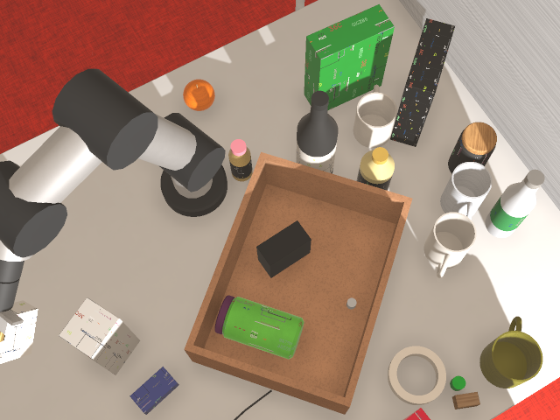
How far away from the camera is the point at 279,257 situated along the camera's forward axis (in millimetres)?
1377

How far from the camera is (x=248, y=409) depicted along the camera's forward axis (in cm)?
136.1

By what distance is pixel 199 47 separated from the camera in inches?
96.81

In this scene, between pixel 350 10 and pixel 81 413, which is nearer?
pixel 81 413

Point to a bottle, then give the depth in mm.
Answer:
[376, 168], 1392 mm

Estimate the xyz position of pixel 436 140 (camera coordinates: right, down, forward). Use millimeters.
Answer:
(328, -146, 1557)

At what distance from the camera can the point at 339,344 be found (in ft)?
4.593

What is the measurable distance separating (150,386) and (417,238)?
58.9cm

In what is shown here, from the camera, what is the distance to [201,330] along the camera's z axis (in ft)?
4.325

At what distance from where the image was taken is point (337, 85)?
4.929 ft

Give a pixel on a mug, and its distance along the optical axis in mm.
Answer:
(511, 358), 1386 mm

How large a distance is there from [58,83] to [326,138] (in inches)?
54.25

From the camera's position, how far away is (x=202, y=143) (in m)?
1.325

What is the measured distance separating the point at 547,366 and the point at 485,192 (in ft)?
1.129

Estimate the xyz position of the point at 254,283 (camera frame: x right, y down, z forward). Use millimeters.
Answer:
(-50, 143, 1445)

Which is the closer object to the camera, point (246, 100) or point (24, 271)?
point (24, 271)

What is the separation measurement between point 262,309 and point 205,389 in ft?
0.613

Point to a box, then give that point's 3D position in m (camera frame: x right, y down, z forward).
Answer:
[348,56], at (0.132, -0.294, 1.419)

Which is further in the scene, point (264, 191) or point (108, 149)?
point (264, 191)

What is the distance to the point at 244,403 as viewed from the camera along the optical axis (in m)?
1.365
